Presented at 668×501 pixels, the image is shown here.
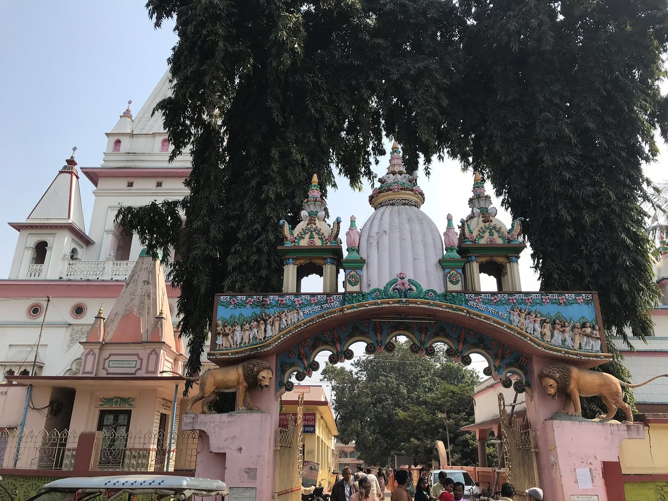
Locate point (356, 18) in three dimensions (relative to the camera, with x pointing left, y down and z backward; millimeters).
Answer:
(-582, -5950, -13602)

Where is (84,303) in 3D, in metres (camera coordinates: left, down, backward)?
(10.71, 2.29, -22.73)

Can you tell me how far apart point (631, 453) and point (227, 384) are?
759 cm

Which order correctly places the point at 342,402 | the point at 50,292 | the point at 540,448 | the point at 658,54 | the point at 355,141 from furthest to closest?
the point at 342,402
the point at 50,292
the point at 355,141
the point at 658,54
the point at 540,448

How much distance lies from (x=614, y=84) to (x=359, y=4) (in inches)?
254

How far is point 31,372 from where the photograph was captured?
2128cm

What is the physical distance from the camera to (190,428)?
8.79 meters

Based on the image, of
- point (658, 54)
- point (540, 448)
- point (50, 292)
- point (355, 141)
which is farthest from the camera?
point (50, 292)

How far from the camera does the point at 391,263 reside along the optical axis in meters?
10.1

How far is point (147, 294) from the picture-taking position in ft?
57.3

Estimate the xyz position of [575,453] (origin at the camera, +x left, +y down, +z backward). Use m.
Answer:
(-3.85, 3.22, -8.43)

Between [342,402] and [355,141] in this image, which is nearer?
[355,141]

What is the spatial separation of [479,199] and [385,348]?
3.67 m

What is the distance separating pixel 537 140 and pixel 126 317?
12820 millimetres

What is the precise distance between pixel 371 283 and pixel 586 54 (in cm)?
794

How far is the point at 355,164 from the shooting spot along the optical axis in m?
16.4

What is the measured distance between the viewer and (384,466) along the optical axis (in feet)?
131

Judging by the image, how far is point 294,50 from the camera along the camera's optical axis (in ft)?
40.8

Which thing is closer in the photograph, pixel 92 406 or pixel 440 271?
pixel 440 271

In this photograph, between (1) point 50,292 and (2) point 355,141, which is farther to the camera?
(1) point 50,292

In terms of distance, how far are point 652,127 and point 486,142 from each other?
3784mm

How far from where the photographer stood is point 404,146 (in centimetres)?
1502

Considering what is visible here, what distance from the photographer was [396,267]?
397 inches
